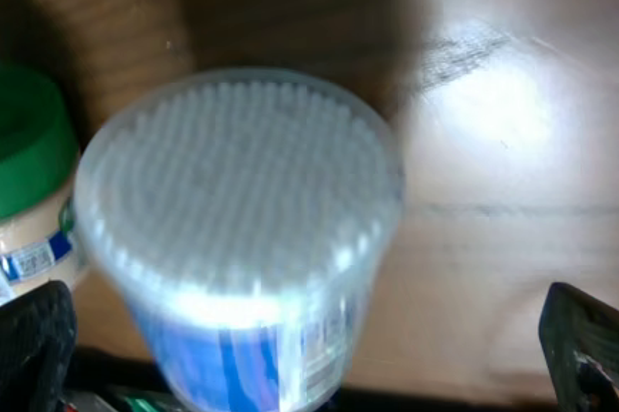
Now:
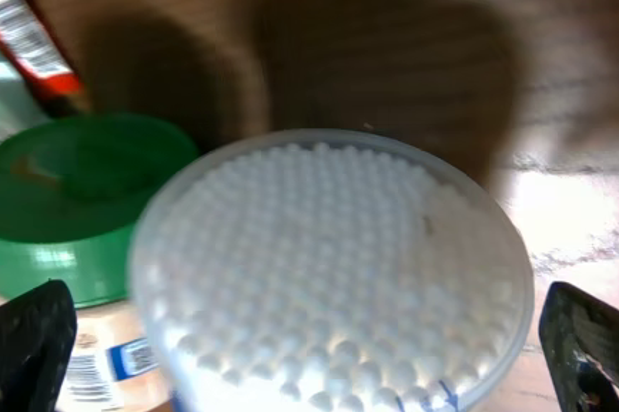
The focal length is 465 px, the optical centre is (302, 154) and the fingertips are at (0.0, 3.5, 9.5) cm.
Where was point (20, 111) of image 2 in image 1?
out of view
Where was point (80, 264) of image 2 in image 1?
out of view
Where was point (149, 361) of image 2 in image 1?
[38, 263]
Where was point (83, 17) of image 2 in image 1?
out of view
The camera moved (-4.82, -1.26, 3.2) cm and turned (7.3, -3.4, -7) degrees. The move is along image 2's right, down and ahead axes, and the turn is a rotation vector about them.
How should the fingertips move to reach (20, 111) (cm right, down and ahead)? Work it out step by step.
Same point in image 1: out of view, so can't triangulate
Estimated depth ≈ 16.8 cm
Right of the camera = (x − centre x) × depth / focal length = (20 − 302) × 16.8 / 465 = -10.2 cm
Down from the camera = (y − centre y) × depth / focal length = (111 − 154) × 16.8 / 465 = -1.6 cm
From the fingertips = (right, down, depth) − fingertips = (-10.2, -1.6, 16.8) − (0.0, 3.5, 9.5) = (-10.2, -5.1, 7.3) cm
Would closing now pinch that exact spot? no
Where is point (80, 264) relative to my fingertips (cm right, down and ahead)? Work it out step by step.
Same point in image 1: out of view, so can't triangulate
Estimated depth ≈ 11.4 cm
Right of the camera = (x − centre x) × depth / focal length = (80 − 302) × 11.4 / 465 = -5.4 cm
Down from the camera = (y − centre y) × depth / focal length = (264 − 154) × 11.4 / 465 = 2.7 cm
From the fingertips = (right, down, depth) − fingertips = (-5.4, 2.7, 11.4) − (0.0, 3.5, 9.5) = (-5.4, -0.8, 1.9) cm
Would closing now pinch that exact spot? no
